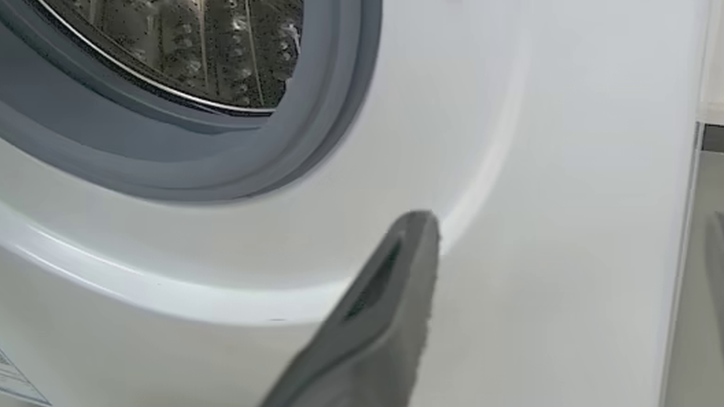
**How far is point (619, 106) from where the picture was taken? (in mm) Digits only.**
238

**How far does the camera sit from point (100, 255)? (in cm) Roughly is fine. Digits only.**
51

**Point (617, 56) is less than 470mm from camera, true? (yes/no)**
yes

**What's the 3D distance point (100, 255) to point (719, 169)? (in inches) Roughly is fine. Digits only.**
28

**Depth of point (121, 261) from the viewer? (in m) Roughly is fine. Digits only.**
0.51

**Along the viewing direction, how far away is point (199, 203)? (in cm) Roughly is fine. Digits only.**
43

